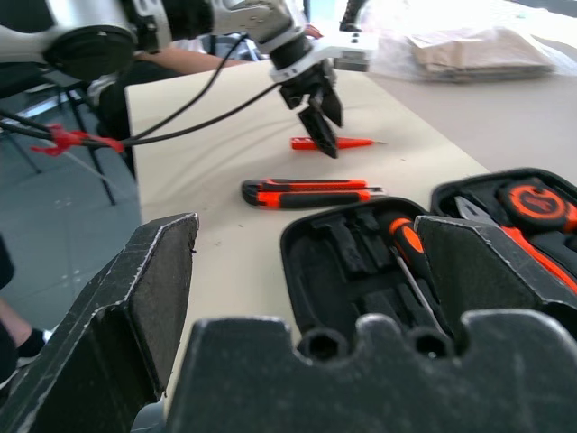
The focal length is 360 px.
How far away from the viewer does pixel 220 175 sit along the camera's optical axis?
1.392 feet

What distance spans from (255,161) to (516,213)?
278 millimetres

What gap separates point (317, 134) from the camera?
1.361ft

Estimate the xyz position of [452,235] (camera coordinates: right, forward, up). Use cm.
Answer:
(3.9, 8.4, -0.5)

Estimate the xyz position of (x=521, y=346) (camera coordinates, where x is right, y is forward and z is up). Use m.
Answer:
(0.031, 0.047, -0.018)

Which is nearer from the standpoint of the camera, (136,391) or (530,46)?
(136,391)

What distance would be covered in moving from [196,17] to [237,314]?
0.26m

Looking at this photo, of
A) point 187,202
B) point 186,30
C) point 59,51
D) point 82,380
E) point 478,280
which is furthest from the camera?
point 187,202

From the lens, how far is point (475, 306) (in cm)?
7.4

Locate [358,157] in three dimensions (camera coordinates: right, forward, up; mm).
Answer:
(88, 434, 68)

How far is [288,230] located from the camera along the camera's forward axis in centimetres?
31.4

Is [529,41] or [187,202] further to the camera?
[529,41]

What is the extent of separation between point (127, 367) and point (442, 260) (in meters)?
0.07

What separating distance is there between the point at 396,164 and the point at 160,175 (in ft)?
0.92

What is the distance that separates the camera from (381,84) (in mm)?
569

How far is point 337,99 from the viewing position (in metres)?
0.42

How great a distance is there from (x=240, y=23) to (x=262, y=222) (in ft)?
0.63

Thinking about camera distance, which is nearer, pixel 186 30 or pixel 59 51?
pixel 59 51

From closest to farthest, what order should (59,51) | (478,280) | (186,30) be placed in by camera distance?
1. (478,280)
2. (59,51)
3. (186,30)

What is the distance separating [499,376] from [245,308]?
0.27m

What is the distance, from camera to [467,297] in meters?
0.08

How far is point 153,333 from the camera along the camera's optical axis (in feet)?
0.22

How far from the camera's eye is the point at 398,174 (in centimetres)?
40.7
